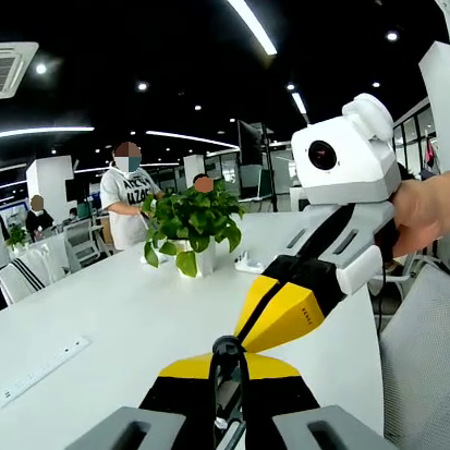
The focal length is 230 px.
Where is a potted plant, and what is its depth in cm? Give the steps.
Location: (186, 220)
Opposite edges: (185, 190), (202, 275)
Size in the image = √((202 − 185)² + (275 − 190)²) = 87 px
True size ≈ 26.8 cm
Depth = focal length × true size / size in the image = 230 × 26.8 / 87 = 70.9 cm
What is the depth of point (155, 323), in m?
0.507
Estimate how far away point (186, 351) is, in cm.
40.2
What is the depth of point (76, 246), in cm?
257.9
